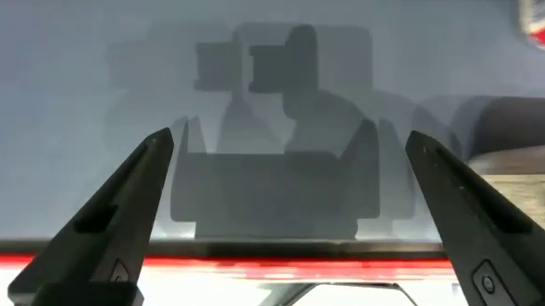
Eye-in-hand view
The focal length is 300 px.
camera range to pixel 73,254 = 7.0 centimeters
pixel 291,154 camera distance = 14.9 centimeters
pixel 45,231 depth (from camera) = 14.0 centimeters
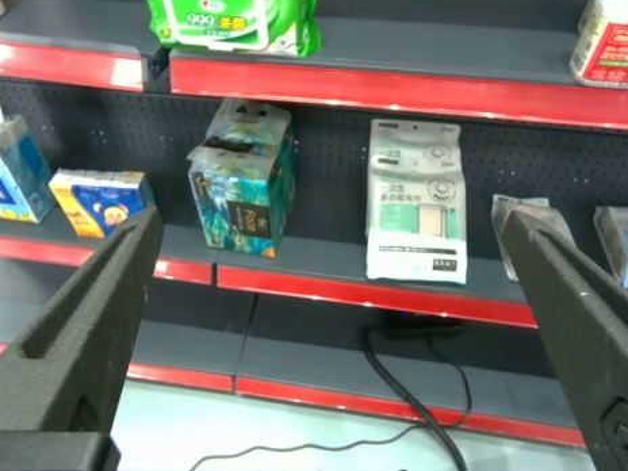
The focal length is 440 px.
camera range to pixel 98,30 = 53.6 centimeters
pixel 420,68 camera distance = 49.5 centimeters
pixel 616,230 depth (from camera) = 83.1 centimeters
